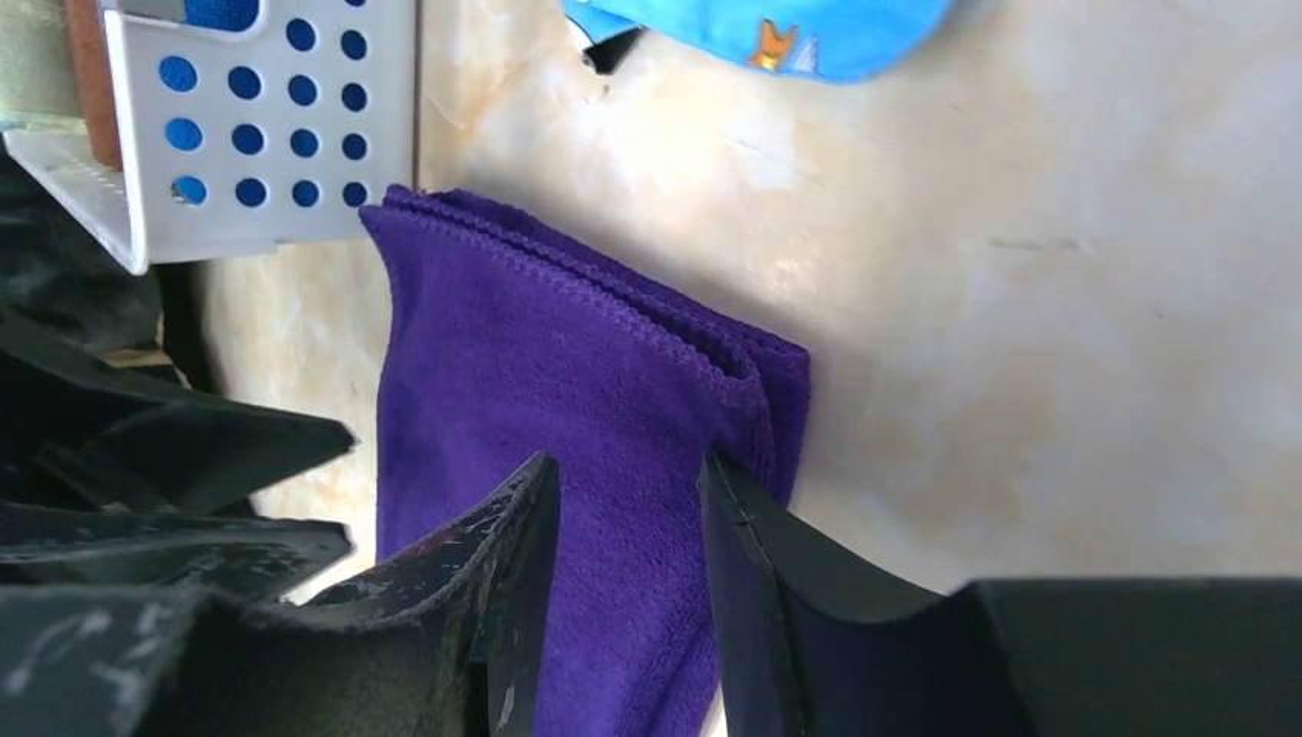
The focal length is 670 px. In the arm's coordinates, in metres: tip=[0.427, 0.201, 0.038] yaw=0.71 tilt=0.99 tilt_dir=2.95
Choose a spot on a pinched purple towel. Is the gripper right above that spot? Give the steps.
Pinched purple towel: at (558, 360)
Where the gripper would land: (674, 452)
Error right in the picture ≈ -0.038 m
Error up in the picture ≈ 0.019 m
Picture right, in the arm's axes = (cos(yaw), sin(yaw)) = (cos(0.71), sin(0.71)) = (0.758, 0.652)
Picture up, in the arm's axes = (-sin(yaw), cos(yaw)) = (-0.652, 0.758)
Move = error right × picture right + error up × picture up = -0.038 × (0.758, 0.652) + 0.019 × (-0.652, 0.758) = (-0.041, -0.010) m
New position = tip + move = (0.427, 0.201) + (-0.041, -0.010) = (0.386, 0.191) m
Distance to move = √((-0.041)² + (-0.010)²) = 0.042 m
Lined up (within 0.02 m)? 0.042 ≥ 0.02, so no
